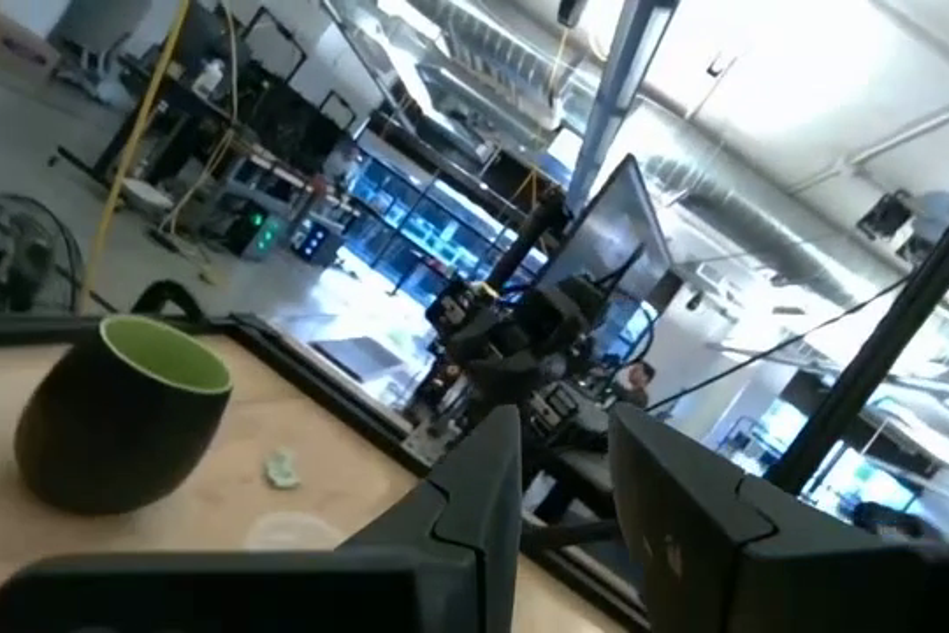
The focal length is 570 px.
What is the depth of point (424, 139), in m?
5.689
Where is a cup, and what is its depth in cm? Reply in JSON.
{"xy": [125, 407], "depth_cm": 32.6}
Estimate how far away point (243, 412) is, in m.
0.615
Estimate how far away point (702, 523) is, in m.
0.066
